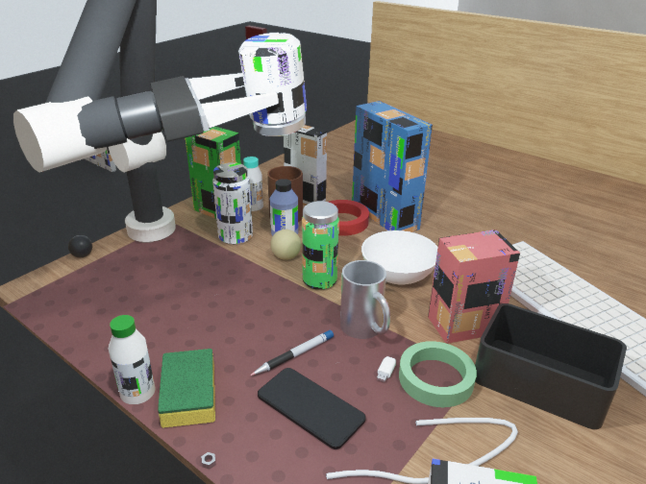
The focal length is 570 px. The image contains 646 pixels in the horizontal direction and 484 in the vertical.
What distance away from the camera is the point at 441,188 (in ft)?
4.304

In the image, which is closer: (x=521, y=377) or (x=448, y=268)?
(x=521, y=377)

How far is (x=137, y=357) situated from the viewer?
0.724 metres

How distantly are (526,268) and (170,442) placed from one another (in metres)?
0.660

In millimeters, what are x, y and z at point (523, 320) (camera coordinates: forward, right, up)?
(841, 289, -113)

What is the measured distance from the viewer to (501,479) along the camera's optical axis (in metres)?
0.620

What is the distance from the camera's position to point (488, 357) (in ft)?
2.539

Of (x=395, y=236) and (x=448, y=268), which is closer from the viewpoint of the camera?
(x=448, y=268)

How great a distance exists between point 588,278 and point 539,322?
256 millimetres

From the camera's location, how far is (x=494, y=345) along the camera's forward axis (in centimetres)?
86.9

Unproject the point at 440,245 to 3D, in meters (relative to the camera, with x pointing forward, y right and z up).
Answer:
(0.844, 0.171, -0.005)

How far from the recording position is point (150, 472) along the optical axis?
1.562 m

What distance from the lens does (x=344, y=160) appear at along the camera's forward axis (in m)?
1.437

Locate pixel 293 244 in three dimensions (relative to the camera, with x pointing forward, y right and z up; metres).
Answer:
(1.028, -0.053, -0.004)

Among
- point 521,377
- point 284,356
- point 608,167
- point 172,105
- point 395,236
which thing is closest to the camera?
point 172,105

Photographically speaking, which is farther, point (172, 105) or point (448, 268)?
point (448, 268)

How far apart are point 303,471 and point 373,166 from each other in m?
0.630

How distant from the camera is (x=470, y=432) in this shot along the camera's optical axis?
73.5 cm

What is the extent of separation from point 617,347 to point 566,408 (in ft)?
0.379

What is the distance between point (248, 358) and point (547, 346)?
0.434 m

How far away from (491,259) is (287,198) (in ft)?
1.377

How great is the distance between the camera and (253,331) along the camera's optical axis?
888mm

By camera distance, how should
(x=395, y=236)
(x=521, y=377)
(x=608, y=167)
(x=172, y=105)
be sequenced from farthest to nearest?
(x=608, y=167) → (x=395, y=236) → (x=521, y=377) → (x=172, y=105)
